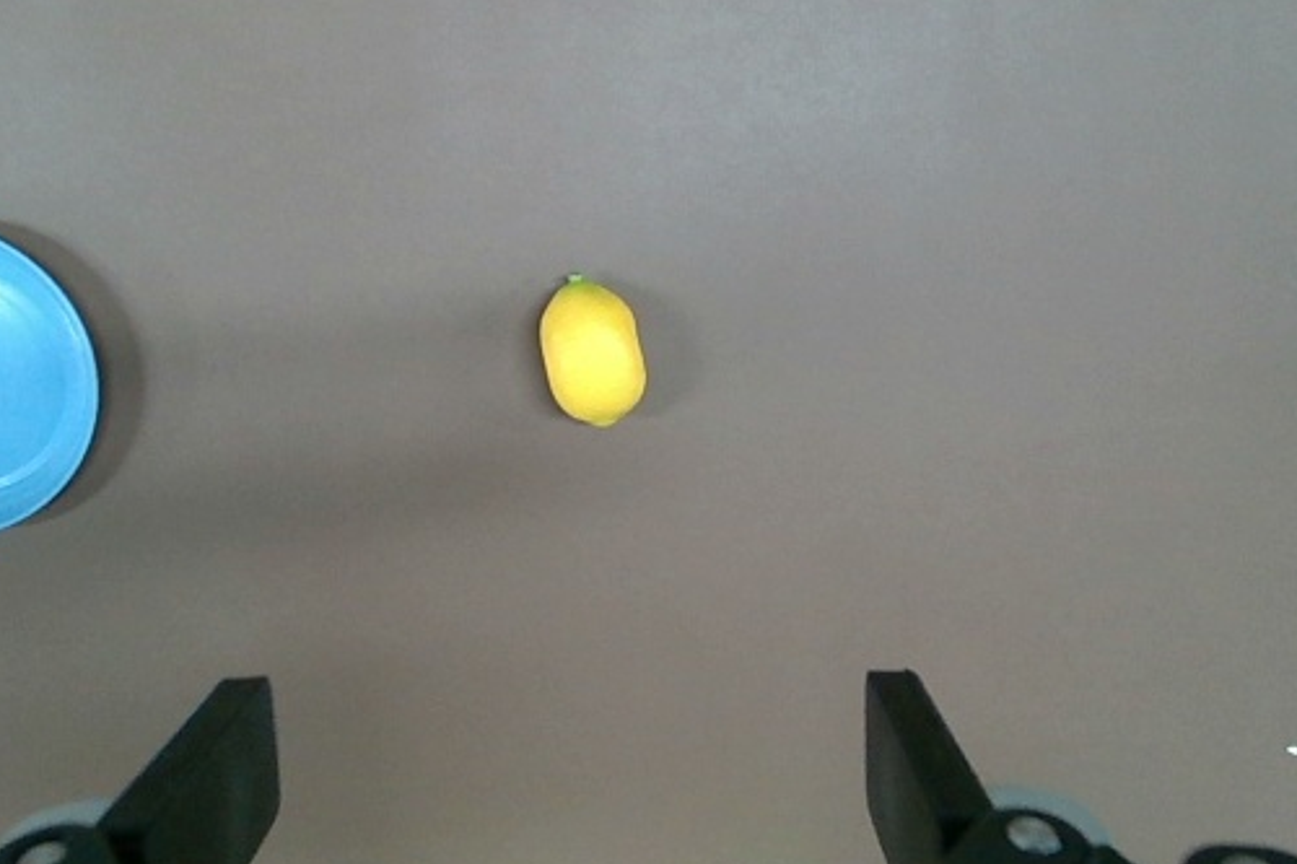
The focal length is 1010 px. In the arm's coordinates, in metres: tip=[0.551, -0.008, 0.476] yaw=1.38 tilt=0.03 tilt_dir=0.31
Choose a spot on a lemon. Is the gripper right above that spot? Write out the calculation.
Lemon: at (590, 333)
Where the gripper would land: (604, 323)
Error right in the image ≈ -0.008 m
Error up in the image ≈ -0.006 m
Image right, in the arm's axes = (cos(yaw), sin(yaw)) = (cos(1.38), sin(1.38)) = (0.190, 0.982)
Image up, in the arm's axes = (-sin(yaw), cos(yaw)) = (-0.982, 0.190)
Move = error right × image right + error up × image up = -0.008 × (0.190, 0.982) + (-0.006) × (-0.982, 0.190) = (0.004, -0.009) m
New position = tip + move = (0.551, -0.008) + (0.004, -0.009) = (0.555, -0.017) m
Length of the move = √(0.004² + (-0.009)²) = 0.010 m
Lined up (within 0.02 m)? 0.010 < 0.02, so yes
